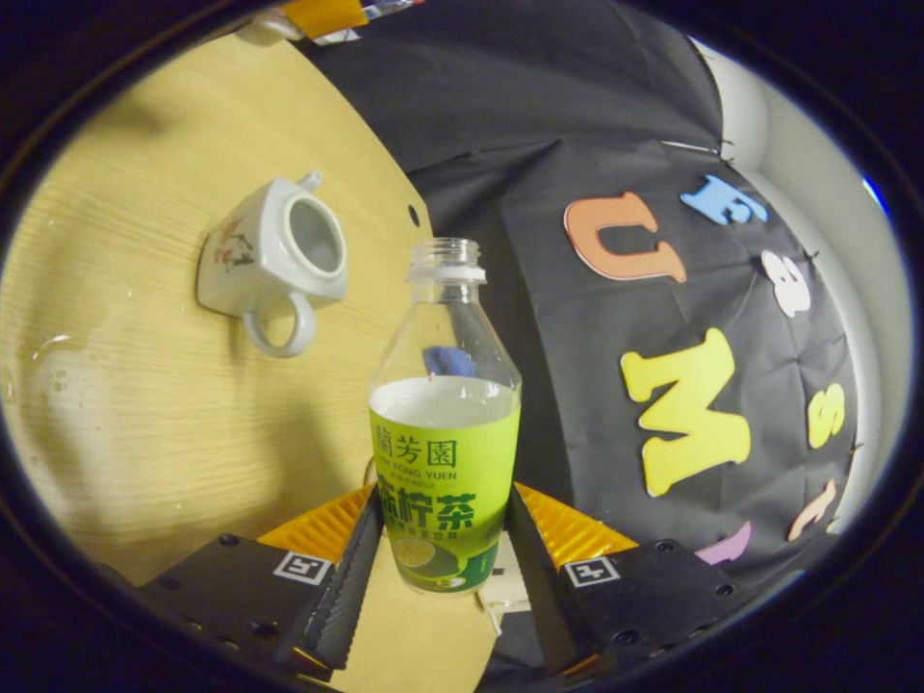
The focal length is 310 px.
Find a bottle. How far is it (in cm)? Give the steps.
Position in the image: (446, 383)
Edges: (370, 408), (517, 423)
Size in pixels = sqrt((517 - 370)^2 + (423 - 408)^2) = 148 px
Real size: about 5.1 cm
Depth = focal length * real size / size in pixels = 310 * 5.1 / 148 = 10.7 cm
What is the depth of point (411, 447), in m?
0.095
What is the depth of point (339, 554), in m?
0.072
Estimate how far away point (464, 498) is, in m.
0.098
